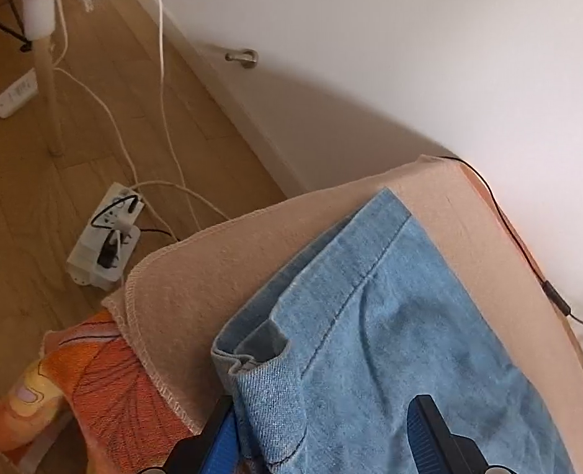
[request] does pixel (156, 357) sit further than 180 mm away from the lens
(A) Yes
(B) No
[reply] B
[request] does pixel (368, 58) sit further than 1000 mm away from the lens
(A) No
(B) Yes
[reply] A
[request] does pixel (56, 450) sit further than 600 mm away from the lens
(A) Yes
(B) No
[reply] B
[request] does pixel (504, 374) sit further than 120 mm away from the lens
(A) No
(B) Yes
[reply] B
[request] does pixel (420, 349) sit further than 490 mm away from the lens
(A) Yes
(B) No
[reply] B
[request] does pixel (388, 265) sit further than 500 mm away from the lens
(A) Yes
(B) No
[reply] B
